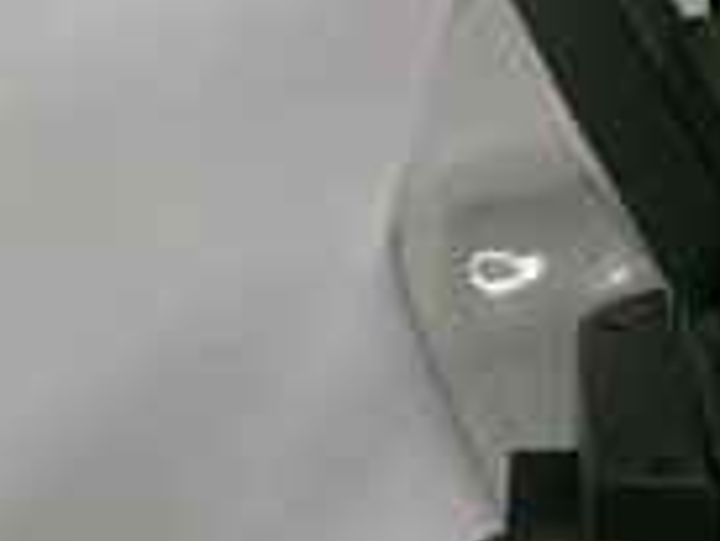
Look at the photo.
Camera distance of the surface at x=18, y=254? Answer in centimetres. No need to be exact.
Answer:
Roughly 17 centimetres.
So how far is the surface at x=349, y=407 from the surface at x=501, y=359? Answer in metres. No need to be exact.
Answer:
It comes to 0.03 metres.
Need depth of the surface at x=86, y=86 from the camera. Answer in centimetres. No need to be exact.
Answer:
Its depth is about 19 centimetres.
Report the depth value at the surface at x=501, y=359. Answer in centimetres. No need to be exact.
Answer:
That's 15 centimetres.
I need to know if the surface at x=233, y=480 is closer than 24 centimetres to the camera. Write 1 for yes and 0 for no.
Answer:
1
